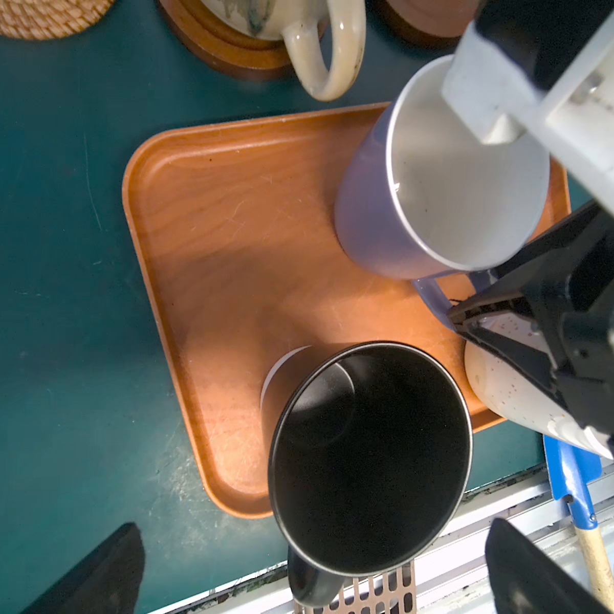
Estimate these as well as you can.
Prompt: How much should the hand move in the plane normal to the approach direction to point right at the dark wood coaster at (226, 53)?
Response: left 50 millimeters, up 126 millimeters

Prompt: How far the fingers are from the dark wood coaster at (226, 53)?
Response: 221 millimeters

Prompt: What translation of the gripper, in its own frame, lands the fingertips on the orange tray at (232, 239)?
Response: left 51 millimeters, up 33 millimeters, forward 147 millimeters

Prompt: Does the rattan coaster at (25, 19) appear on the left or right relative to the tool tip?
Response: left

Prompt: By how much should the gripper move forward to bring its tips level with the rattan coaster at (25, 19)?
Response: 158 millimeters

